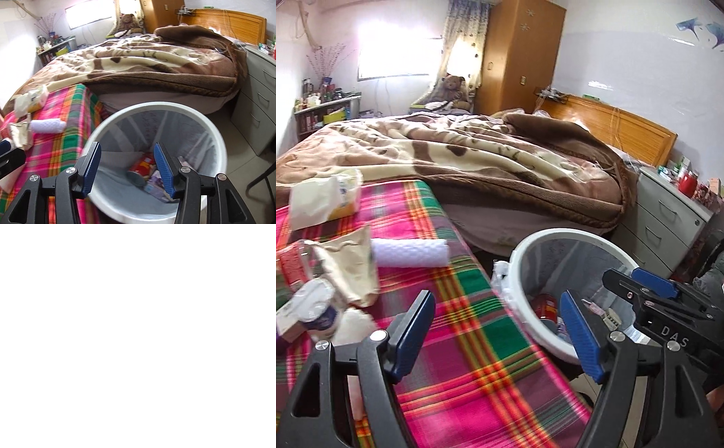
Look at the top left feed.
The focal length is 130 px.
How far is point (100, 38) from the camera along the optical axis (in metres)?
2.247

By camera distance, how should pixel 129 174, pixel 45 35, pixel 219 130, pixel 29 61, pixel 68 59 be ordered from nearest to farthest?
pixel 129 174 < pixel 219 130 < pixel 68 59 < pixel 29 61 < pixel 45 35

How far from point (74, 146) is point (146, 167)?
16.3cm

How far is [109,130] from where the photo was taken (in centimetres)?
26.2

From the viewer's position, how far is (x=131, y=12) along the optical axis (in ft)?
6.404

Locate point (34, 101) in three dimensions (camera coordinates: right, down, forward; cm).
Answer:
(-34.1, -3.5, 33.0)

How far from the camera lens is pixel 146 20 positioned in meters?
1.997

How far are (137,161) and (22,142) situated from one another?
28.6 centimetres

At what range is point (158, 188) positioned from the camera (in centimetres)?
24.9

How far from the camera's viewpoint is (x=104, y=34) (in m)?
2.227

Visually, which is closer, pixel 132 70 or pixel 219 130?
pixel 132 70

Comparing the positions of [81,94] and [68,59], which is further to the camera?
[68,59]

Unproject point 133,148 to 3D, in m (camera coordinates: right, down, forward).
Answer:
(-0.009, 0.097, 0.335)

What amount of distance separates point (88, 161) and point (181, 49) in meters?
0.828

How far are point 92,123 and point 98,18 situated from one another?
2588 mm

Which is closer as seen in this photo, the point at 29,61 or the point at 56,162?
the point at 56,162

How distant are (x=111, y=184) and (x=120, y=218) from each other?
0.093 meters

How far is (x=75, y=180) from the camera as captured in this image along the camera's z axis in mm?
67

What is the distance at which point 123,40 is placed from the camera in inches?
54.58

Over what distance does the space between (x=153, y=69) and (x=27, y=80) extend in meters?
2.023

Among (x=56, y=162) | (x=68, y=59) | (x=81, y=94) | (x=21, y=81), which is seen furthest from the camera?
(x=21, y=81)

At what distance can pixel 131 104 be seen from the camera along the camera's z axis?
20.86 inches

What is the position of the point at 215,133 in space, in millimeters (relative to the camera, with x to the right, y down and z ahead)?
(135, 36, 195)
